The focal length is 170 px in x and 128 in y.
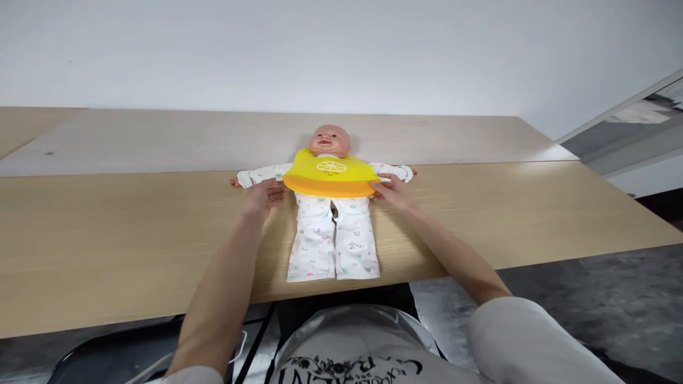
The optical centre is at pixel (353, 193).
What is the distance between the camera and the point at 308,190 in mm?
350

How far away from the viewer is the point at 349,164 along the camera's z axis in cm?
43.5

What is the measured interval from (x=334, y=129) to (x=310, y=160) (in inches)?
5.08

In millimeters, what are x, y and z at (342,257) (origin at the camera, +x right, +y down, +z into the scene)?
(-21, 160, 313)

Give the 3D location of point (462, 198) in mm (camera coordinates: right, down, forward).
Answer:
(298, 21, 458)

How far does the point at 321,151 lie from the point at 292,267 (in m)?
0.347

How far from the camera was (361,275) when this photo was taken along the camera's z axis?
297mm

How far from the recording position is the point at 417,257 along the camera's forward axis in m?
0.371

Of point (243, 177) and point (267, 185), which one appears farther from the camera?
point (243, 177)

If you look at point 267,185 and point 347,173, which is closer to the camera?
point 267,185

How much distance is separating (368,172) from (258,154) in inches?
14.70

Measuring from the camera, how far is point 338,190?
14.31 inches

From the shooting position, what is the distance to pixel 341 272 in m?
0.306

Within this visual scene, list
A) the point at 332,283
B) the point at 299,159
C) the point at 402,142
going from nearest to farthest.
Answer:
the point at 332,283, the point at 299,159, the point at 402,142

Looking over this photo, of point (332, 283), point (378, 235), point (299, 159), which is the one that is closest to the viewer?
point (332, 283)

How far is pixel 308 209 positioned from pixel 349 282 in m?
0.204

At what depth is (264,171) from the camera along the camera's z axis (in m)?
0.436

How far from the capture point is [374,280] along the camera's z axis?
0.335 metres

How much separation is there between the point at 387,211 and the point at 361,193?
0.112 metres

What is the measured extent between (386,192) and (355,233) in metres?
0.132

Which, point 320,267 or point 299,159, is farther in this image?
point 299,159

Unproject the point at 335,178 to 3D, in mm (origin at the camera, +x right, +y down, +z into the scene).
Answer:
(-44, -42, 378)

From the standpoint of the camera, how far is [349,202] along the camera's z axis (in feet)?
1.164
